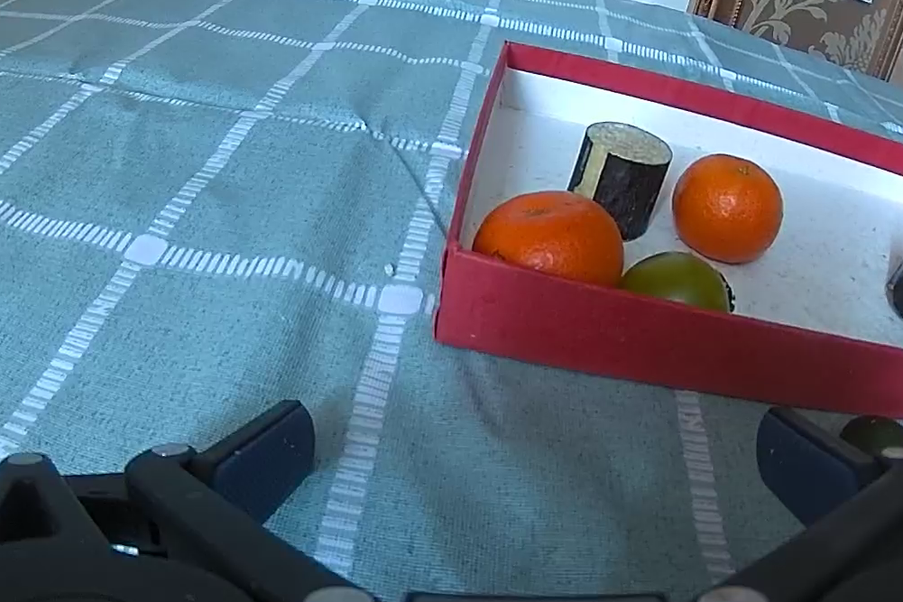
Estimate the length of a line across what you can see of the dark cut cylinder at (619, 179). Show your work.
Actual span ≈ 3.2 cm
Opposite edges: (576, 164), (659, 194)
Span in pixels = √((659 − 576)² + (194 − 164)²) = 88 px
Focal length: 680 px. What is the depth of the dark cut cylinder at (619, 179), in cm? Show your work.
Distance from the camera = focal length × actual span ÷ span in pixels = 680 × 3.2 ÷ 88 = 24.7 cm
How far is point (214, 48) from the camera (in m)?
0.33
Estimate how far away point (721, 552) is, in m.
0.15
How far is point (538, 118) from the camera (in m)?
0.33
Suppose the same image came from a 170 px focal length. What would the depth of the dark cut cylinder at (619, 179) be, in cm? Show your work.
Distance from the camera = focal length × actual span ÷ span in pixels = 170 × 3.2 ÷ 88 = 6.2 cm
